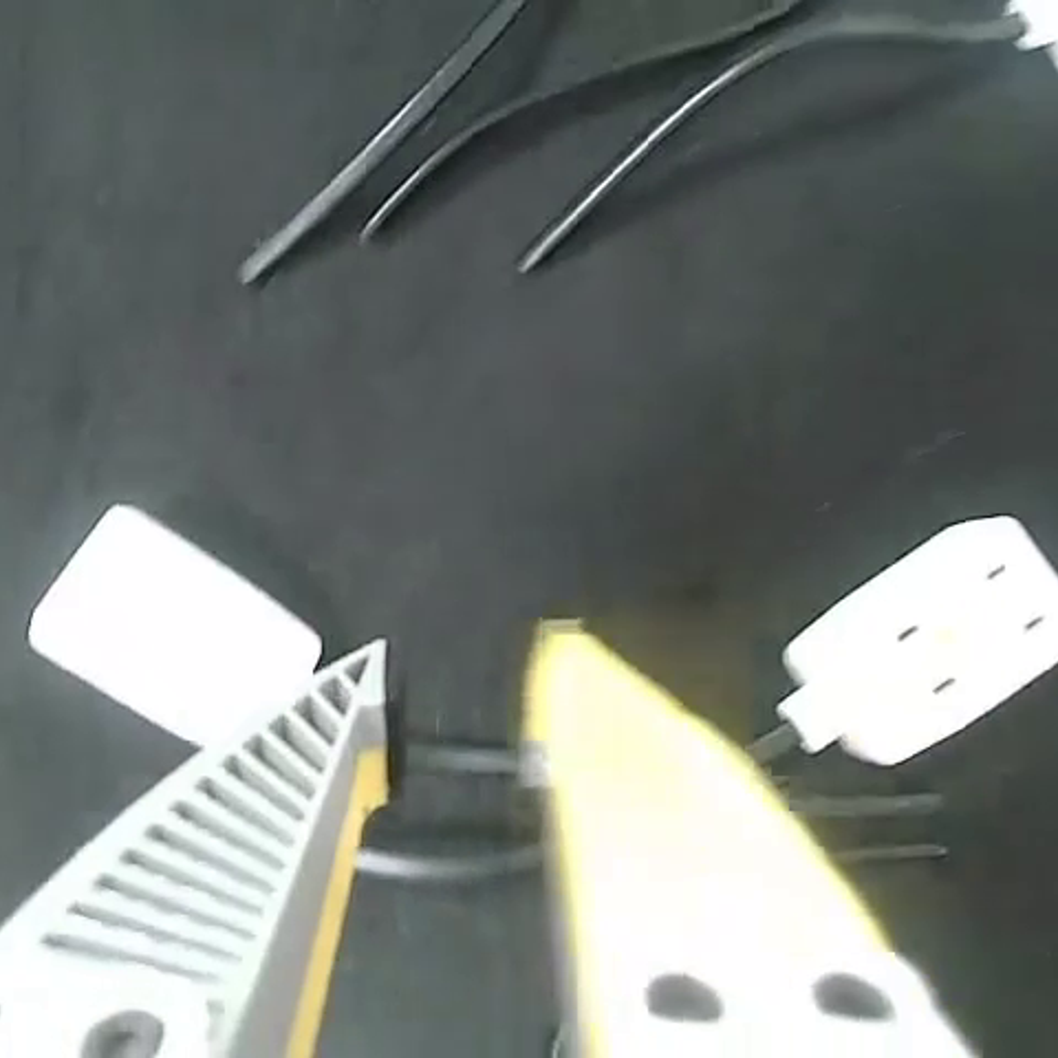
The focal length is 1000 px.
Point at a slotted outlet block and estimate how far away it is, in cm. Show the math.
Position in the image: (940, 640)
Endpoints: (798, 735), (1049, 563)
Size in the image = √((1049 - 798)² + (735 - 563)²) = 304 px
Actual size ≈ 5.6 cm
Distance from the camera = focal length · actual size / size in the image = 1000 · 5.6 / 304 = 18.4 cm
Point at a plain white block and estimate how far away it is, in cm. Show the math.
Position in the image: (175, 624)
Endpoints: (129, 706), (223, 564)
Size in the image = √((223 - 129)² + (706 - 564)²) = 170 px
Actual size ≈ 3.3 cm
Distance from the camera = focal length · actual size / size in the image = 1000 · 3.3 / 170 = 19.4 cm
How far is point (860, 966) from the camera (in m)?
0.07
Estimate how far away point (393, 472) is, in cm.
20.9
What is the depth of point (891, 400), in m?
0.21
